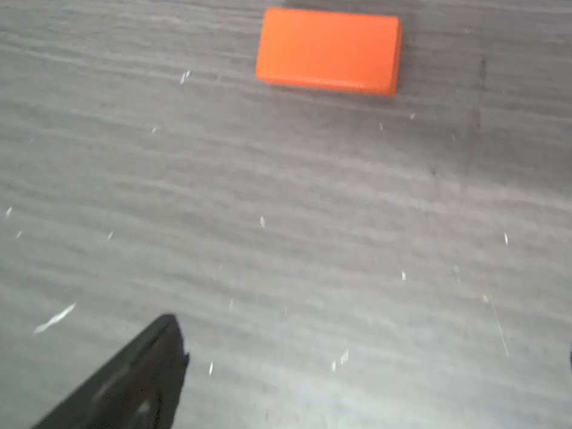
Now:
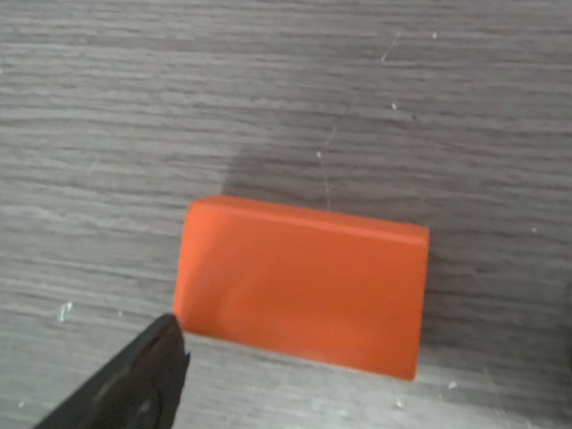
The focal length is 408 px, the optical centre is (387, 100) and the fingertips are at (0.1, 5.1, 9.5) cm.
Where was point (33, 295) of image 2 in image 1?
[165, 67]
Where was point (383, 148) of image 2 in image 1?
out of view
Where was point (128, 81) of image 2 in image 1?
out of view
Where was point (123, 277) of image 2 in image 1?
[222, 57]
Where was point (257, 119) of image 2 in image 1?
out of view
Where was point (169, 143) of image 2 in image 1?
out of view
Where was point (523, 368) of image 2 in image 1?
[452, 107]
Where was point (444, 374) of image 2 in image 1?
[408, 110]
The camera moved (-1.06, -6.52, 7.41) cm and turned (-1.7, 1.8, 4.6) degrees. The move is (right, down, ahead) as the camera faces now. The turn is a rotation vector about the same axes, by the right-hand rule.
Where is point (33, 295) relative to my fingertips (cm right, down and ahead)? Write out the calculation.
In image 1: (165, 67)
Lens distortion: small
With the camera's turn undone = (165, 67) rotated by (1.7, -1.8, -4.6) degrees = (145, 73)
Parallax in y = 73 - 295 = -222 px
Pixels from centre = 73 - 100 = -27 px
Depth = (focal length * move down - pixels from centre * move ahead) / parallax = (408 * (-6.52) - (-27) * 7.41) / (-222) = (-2660.16 - (-200.07)) / (-222) = -2460.09 / (-222) = 11.1 cm
Right of the camera ~ -9.7 cm
Down from the camera ~ 5.0 cm
Offset = (right, down, depth) - fingertips = (-9.7, 5.0, 11.1) - (0.1, 5.1, 9.5) = (-9.8, -0.1, 1.6) cm
Would the fingertips close on that exact spot? no
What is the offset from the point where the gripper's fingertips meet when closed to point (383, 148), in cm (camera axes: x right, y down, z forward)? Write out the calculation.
In image 1: out of view, so can't triangulate
Estimated depth ~ 10.8 cm
Right of the camera = (x - centre x) * depth / focal length = (383 - 387) * 10.8 / 408 = -0.1 cm
Down from the camera = (y - centre y) * depth / focal length = (148 - 100) * 10.8 / 408 = 1.3 cm
Offset = (right, down, depth) - fingertips = (-0.1, 1.3, 10.8) - (0.1, 5.1, 9.5) = (-0.2, -3.8, 1.3) cm
Would the fingertips close on that exact spot? no
